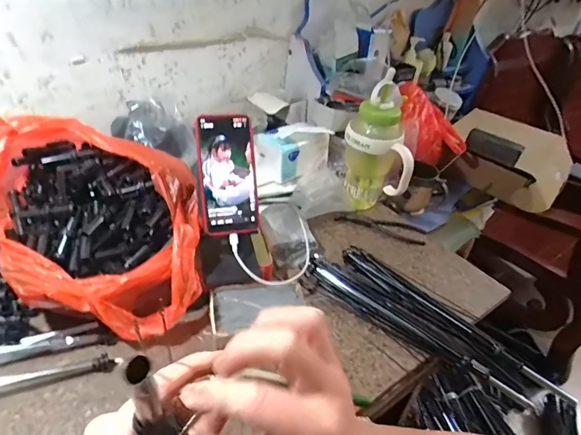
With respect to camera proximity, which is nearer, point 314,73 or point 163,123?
point 163,123

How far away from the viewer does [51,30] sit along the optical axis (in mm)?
650

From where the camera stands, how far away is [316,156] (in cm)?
88.3

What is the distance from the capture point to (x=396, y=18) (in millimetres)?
1112

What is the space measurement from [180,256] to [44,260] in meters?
0.156

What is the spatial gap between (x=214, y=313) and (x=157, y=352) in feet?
0.283

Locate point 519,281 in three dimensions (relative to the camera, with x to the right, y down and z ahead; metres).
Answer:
(0.833, 0.234, 1.458)

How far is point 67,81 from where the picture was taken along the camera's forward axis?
0.707 metres

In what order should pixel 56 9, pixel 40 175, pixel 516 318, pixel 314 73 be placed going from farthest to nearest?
pixel 516 318
pixel 314 73
pixel 56 9
pixel 40 175

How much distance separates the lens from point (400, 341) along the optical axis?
1.867 feet

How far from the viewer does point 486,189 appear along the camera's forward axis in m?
1.051

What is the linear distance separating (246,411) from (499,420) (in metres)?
1.232

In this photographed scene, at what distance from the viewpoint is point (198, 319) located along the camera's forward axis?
1.878ft

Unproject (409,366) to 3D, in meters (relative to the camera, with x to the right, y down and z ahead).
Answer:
(0.162, 0.203, 0.542)

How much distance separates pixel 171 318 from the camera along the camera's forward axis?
1.681 feet

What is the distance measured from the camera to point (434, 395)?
1133 mm

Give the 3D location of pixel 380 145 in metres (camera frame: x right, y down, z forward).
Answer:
(0.159, -0.127, 0.710)

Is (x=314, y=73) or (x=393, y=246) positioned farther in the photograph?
(x=314, y=73)

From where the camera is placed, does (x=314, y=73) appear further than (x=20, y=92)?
Yes

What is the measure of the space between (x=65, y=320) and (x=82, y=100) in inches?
16.16

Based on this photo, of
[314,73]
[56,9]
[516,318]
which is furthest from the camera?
[516,318]

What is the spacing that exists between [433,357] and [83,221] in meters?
0.508

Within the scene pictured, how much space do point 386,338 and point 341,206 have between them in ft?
0.997
